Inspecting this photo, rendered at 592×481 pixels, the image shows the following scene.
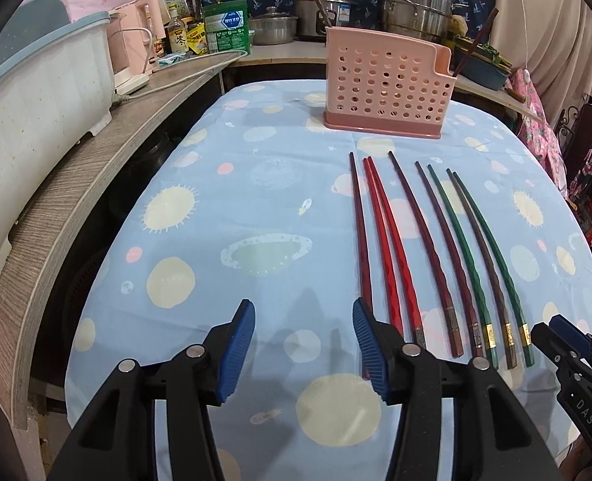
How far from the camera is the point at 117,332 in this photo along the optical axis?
157 millimetres

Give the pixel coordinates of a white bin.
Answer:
[34,112]

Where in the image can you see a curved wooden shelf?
(61,204)

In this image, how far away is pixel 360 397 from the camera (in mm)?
131

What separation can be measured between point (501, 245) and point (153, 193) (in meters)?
0.395

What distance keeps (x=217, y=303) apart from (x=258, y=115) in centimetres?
30.4

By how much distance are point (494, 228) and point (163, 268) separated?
1.107ft

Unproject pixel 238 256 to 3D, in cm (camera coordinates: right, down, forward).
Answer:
(-4.8, 1.3, 19.9)

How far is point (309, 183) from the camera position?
0.249 meters

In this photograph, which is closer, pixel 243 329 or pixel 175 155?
pixel 243 329

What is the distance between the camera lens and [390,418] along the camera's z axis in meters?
0.120

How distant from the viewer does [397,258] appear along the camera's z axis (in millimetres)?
191

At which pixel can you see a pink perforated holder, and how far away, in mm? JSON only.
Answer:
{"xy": [386, 88], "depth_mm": 259}

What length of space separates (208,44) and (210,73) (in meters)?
0.254

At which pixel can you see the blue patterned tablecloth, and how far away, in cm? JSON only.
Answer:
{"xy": [230, 204], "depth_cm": 23.5}

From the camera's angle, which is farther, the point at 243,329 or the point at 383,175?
the point at 383,175

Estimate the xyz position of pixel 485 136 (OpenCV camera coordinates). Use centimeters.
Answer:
(35.9, -19.8, 33.2)

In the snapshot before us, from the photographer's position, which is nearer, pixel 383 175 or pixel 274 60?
pixel 383 175

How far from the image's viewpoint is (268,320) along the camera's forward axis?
16.7 cm

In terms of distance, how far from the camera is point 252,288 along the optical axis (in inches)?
7.18

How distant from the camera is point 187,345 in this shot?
0.155 metres
